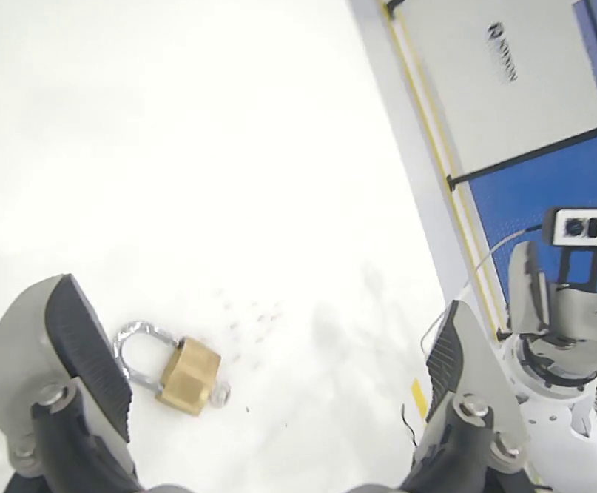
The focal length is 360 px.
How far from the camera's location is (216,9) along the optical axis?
1.148 feet

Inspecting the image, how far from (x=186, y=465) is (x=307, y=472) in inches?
5.43

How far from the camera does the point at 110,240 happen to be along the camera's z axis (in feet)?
0.73

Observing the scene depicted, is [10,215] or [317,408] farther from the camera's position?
[317,408]

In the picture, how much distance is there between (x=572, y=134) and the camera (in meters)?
2.40

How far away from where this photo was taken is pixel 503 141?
2.64m

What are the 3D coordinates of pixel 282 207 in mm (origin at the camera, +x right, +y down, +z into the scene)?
(-16, -38, 359)

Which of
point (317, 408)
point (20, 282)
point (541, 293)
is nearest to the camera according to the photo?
point (20, 282)

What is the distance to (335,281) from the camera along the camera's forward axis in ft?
1.33

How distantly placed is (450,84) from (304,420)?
2.95 m

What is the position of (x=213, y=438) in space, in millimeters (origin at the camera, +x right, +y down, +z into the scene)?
(-63, 142, 243)

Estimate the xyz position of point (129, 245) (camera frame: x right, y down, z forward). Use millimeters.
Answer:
(-112, -1, 230)

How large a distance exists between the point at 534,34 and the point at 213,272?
9.597ft

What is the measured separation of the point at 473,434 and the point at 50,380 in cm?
10.0

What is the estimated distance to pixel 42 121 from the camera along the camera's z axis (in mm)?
208

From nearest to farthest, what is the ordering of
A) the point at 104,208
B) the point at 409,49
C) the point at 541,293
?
1. the point at 104,208
2. the point at 541,293
3. the point at 409,49

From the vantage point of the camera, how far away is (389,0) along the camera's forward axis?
2808 millimetres

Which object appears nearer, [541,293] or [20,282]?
[20,282]

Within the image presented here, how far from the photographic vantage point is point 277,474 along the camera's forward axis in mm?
283

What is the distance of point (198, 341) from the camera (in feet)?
0.83

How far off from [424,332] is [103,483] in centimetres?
57.7

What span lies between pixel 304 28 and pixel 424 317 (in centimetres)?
45.2

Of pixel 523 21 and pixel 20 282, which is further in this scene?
pixel 523 21
